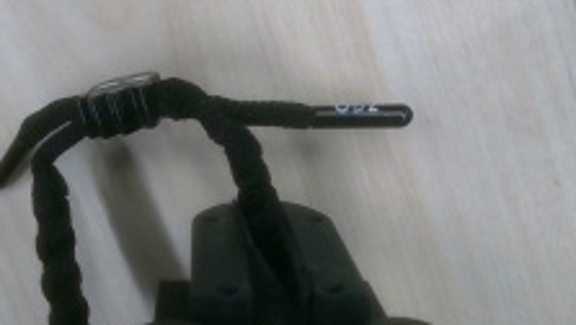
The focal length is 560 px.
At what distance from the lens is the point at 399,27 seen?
0.117 m

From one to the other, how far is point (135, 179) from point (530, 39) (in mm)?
84

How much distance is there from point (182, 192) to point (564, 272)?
0.082 metres

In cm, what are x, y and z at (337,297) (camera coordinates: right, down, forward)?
(0.6, 1.8, 7.5)

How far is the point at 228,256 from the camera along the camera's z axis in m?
0.084

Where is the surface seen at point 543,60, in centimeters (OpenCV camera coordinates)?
(4.9, -1.9, 11.9)

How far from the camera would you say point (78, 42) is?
11.5cm

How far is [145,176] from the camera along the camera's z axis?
119mm

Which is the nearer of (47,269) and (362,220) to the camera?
(47,269)

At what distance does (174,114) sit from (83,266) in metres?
0.053

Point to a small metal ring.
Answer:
(122,86)

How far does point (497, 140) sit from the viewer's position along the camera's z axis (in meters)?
0.121

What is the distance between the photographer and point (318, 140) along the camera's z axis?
12.0 centimetres

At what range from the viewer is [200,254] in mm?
84

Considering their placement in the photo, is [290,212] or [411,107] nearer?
[290,212]

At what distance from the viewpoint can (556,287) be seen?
0.410 feet
